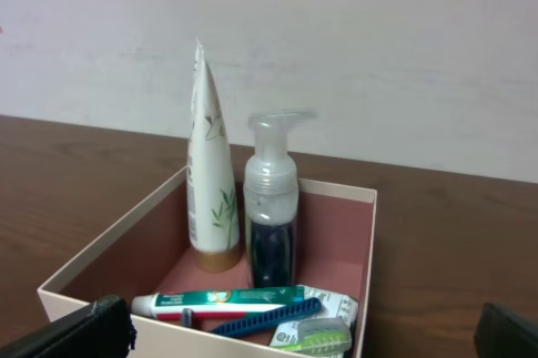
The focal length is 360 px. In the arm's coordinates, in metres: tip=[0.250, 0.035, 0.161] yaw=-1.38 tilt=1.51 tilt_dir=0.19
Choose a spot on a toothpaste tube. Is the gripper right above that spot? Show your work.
Toothpaste tube: at (236, 303)
Where the gripper would land: below the picture
Offset right in the picture ≈ -0.048 m
Offset up in the picture ≈ 0.138 m
Picture right, in the arm's axes = (cos(yaw), sin(yaw)) = (cos(-1.38), sin(-1.38)) = (0.190, -0.982)
Picture up, in the arm's axes = (-sin(yaw), cos(yaw)) = (0.982, 0.190)
Move = offset right * picture right + offset up * picture up = -0.048 * (0.190, -0.982) + 0.138 * (0.982, 0.190) = (0.126, 0.073) m
Target = tip + move = (0.250, 0.035) + (0.126, 0.073) = (0.376, 0.108) m
Distance to move = sqrt(0.126^2 + 0.073^2) = 0.146 m
Lined up (within 0.02 m)? 0.146 >= 0.02, so no
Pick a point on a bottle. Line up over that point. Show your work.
Bottle: at (271, 188)
Where the gripper would land: below the picture
Offset right in the picture ≈ -0.020 m
Offset up in the picture ≈ 0.174 m
Picture right, in the arm's axes = (cos(yaw), sin(yaw)) = (cos(-1.38), sin(-1.38)) = (0.190, -0.982)
Picture up, in the arm's axes = (-sin(yaw), cos(yaw)) = (0.982, 0.190)
Move = offset right * picture right + offset up * picture up = -0.020 * (0.190, -0.982) + 0.174 * (0.982, 0.190) = (0.167, 0.053) m
Target = tip + move = (0.250, 0.035) + (0.167, 0.053) = (0.417, 0.088) m
Distance to move = sqrt(0.167^2 + 0.053^2) = 0.175 m
Lined up before the move (within 0.02 m)? 0.175 >= 0.02, so no
